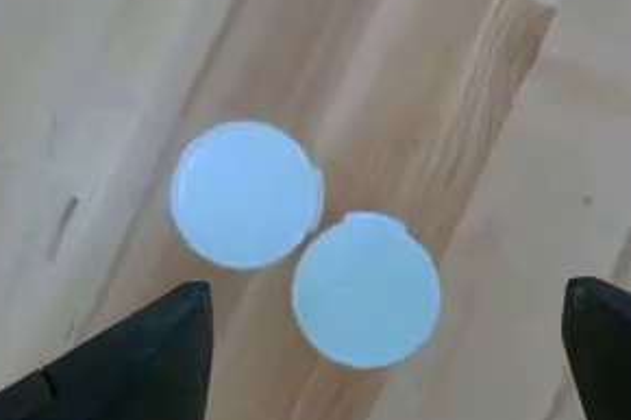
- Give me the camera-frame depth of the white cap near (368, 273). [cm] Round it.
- about 13 centimeters
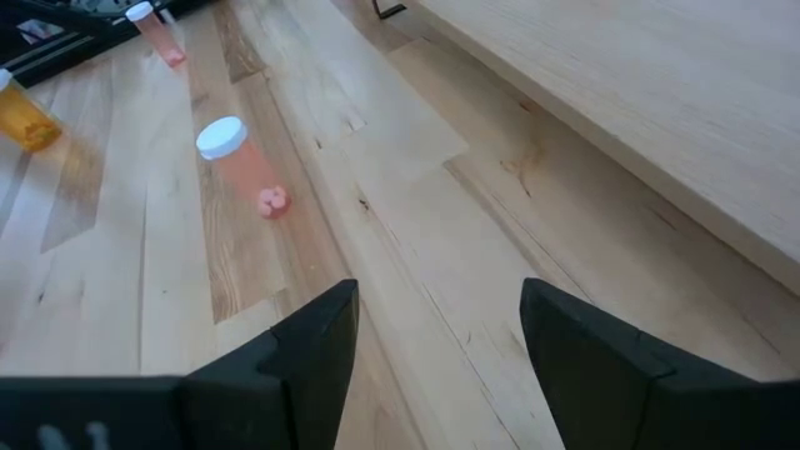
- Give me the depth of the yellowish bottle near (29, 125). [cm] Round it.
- about 41 centimeters
